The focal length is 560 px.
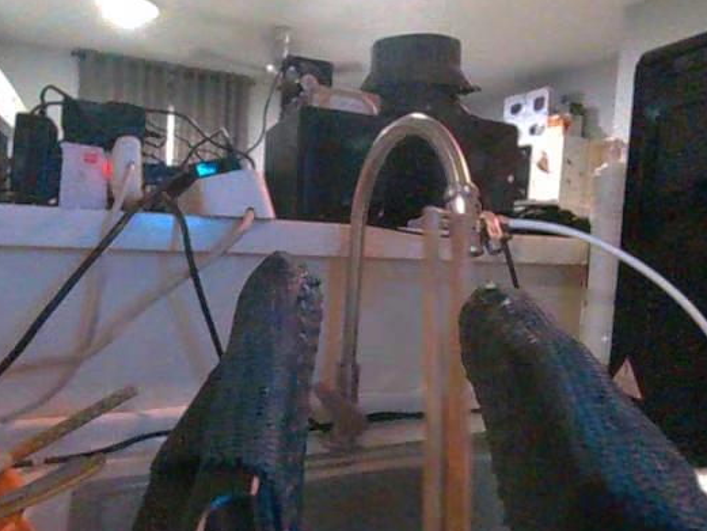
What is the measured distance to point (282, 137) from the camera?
0.713m

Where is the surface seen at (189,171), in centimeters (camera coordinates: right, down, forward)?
(-16.1, -9.0, 53.4)

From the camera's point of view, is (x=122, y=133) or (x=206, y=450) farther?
(x=122, y=133)

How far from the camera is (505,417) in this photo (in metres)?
0.081

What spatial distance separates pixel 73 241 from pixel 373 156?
10.85 inches

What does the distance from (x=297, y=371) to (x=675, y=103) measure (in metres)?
0.598

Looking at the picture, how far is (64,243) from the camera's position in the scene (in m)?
0.468

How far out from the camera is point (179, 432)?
0.065 meters

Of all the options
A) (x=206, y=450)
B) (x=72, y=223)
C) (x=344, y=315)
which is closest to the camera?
(x=206, y=450)

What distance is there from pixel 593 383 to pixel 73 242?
0.488 m

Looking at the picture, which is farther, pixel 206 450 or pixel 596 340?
pixel 596 340

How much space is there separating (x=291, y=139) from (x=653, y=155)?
16.11 inches

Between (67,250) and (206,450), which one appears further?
(67,250)

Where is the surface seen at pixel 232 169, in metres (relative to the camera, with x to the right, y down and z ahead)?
(-0.116, -0.090, 0.521)

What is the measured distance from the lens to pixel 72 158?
0.518 m

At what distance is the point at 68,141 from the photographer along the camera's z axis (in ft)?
1.710

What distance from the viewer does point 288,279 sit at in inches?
3.71

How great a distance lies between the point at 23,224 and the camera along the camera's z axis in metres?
0.456

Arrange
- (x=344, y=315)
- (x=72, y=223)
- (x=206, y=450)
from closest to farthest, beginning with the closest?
(x=206, y=450) → (x=72, y=223) → (x=344, y=315)

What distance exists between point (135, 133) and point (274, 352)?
51.3 cm

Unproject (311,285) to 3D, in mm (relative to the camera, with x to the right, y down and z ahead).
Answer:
(-8, 4, 99)

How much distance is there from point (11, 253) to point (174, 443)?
473 mm

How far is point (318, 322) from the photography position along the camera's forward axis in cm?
9.7
